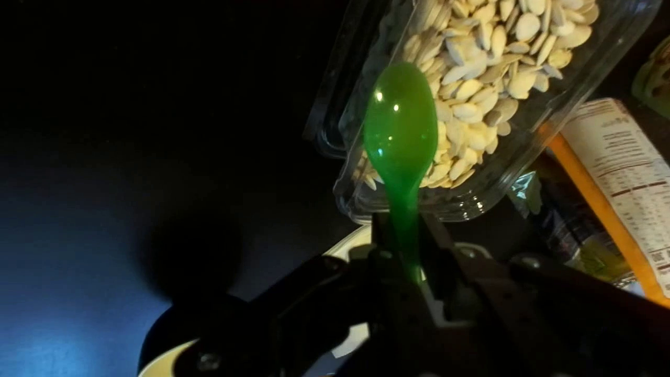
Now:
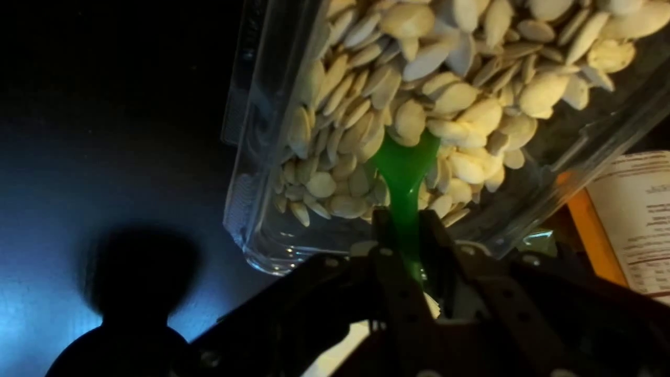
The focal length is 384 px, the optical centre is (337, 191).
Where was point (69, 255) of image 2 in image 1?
[155, 238]
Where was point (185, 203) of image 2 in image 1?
[260, 177]
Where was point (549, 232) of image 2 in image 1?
[534, 171]
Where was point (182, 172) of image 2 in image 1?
[264, 148]
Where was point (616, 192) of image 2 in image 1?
[581, 130]
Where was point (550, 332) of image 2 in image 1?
on the gripper
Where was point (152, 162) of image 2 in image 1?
[242, 141]
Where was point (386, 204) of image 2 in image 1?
moved
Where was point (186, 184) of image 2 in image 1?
[264, 159]
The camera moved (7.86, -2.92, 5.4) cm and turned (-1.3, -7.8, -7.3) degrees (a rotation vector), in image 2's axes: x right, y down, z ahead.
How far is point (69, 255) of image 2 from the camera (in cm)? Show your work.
Match in image 1: (155, 238)
Lens distortion: small
Without the rotation = (155, 238) rotated by (1.3, 7.8, 7.3) degrees = (212, 208)
Shift in x = 212 − 69 = 143 px
Pixels from centre = 212 − 337 = -125 px
Depth = (focal length × move right − pixels from centre × move ahead) / shift = (384 × 7.86 − (-125) × 5.4) / 143 = (3018.24 − (-675)) / 143 = 3693.24 / 143 = 25.8 cm
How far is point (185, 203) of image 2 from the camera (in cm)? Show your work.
Match in image 1: (260, 177)
Lens distortion: small
Without the rotation = (260, 177) rotated by (1.3, 7.8, 7.3) degrees = (316, 162)
Shift in x = 316 − 185 = 131 px
Pixels from centre = 316 − 337 = -21 px
Depth = (focal length × move right − pixels from centre × move ahead) / shift = (384 × 7.86 − (-21) × 5.4) / 131 = (3018.24 − (-113.4)) / 131 = 3131.64 / 131 = 23.9 cm
